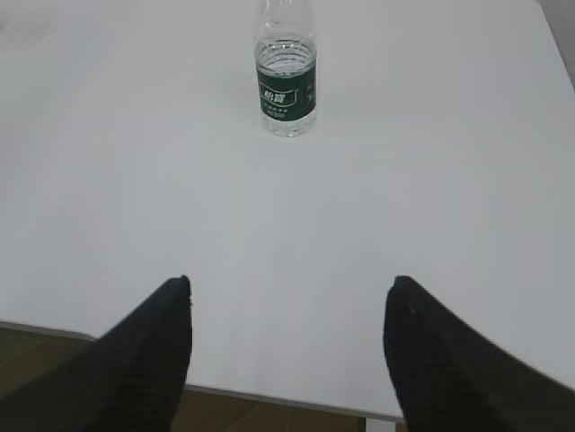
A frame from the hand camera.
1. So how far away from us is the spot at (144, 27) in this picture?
Roughly 58.8 centimetres from the viewpoint.
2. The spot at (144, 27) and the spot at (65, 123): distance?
Best guess: 19.0 centimetres.
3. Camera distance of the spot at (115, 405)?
7.1 centimetres from the camera.
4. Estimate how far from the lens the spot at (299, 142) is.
Close to 46.2 centimetres.
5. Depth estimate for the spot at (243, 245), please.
Roughly 38.4 centimetres from the viewpoint.
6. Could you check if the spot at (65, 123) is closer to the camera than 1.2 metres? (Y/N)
Y.
